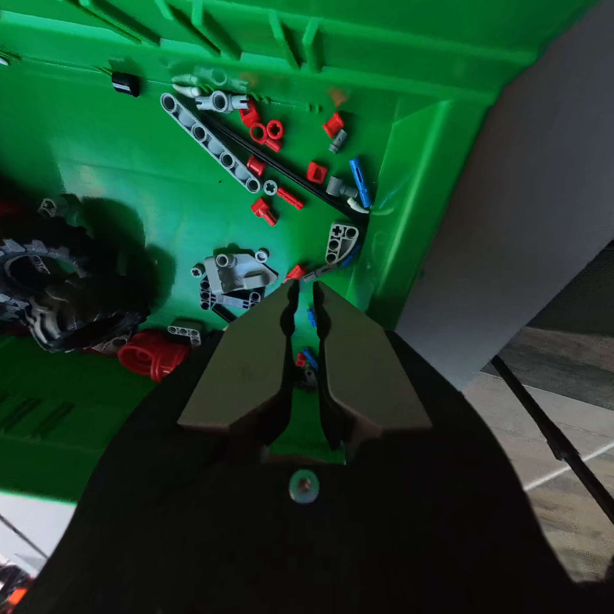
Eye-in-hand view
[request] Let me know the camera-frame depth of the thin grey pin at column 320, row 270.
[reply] The camera is 15.7 cm from the thin grey pin at column 320, row 270.
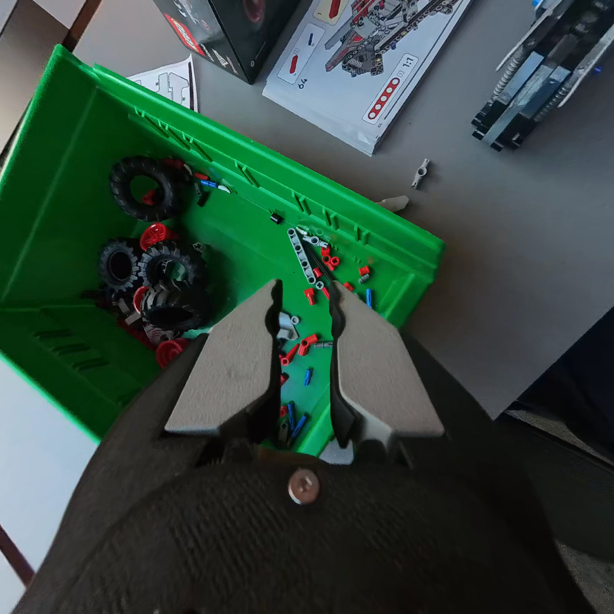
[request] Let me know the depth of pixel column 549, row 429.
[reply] The camera is 71.9 cm from pixel column 549, row 429.
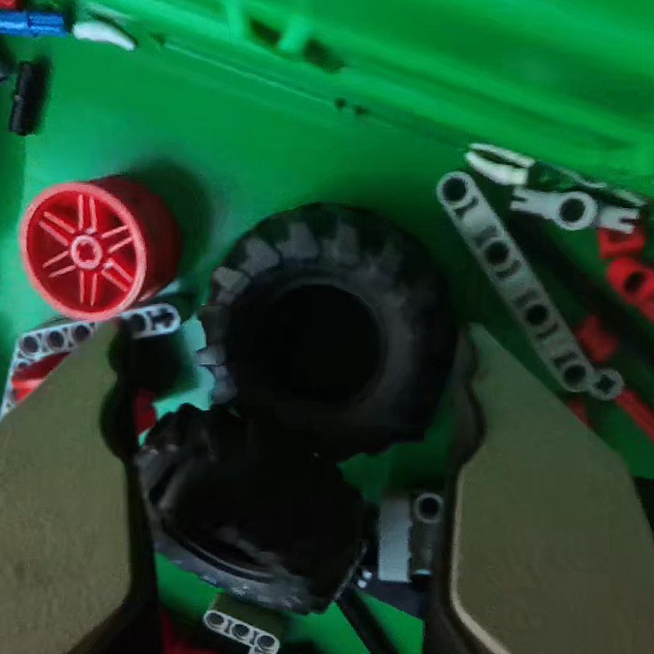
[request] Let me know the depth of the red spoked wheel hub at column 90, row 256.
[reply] The camera is 15.0 cm from the red spoked wheel hub at column 90, row 256.
